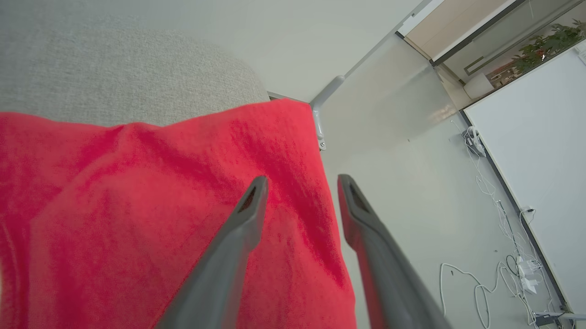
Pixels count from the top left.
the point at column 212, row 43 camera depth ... 27.9 cm.
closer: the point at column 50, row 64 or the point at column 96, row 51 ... The point at column 50, row 64.
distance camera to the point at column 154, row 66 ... 21.1 cm.
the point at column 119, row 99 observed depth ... 17.6 cm.
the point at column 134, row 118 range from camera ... 17.7 cm.
